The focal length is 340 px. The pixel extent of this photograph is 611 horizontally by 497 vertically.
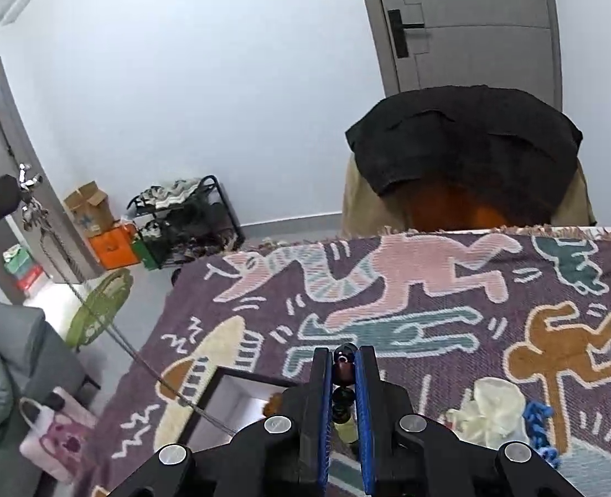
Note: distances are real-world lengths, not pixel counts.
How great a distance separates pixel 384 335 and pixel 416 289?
0.084 m

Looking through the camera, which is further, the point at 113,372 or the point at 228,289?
the point at 113,372

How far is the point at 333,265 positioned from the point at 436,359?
216mm

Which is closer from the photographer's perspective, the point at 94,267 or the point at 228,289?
the point at 228,289

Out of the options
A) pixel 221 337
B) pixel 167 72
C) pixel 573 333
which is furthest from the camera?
pixel 167 72

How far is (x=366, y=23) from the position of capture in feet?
4.210

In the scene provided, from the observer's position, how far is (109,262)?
2455mm

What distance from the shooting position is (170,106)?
5.661ft

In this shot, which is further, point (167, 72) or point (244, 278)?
point (167, 72)

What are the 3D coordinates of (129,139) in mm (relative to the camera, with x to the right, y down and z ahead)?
(-1136, -706, 1905)

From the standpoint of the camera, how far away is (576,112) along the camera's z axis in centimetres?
107.3

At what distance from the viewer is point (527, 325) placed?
31.9 centimetres

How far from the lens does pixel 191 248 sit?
2.032m

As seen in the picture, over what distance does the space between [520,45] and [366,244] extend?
1431 millimetres

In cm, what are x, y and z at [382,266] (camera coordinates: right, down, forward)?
(10.6, 2.5, 46.4)

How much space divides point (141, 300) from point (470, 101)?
2061mm

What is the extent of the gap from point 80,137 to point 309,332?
7.945ft

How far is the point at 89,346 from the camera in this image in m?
1.771

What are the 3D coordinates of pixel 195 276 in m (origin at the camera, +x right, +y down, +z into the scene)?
(-0.194, 0.046, 0.578)

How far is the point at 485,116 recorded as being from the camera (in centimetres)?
56.7

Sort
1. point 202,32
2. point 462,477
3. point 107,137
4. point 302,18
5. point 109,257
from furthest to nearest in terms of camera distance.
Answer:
point 109,257
point 107,137
point 202,32
point 302,18
point 462,477

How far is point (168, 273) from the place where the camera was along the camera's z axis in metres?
2.140

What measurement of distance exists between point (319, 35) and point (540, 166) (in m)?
1.256
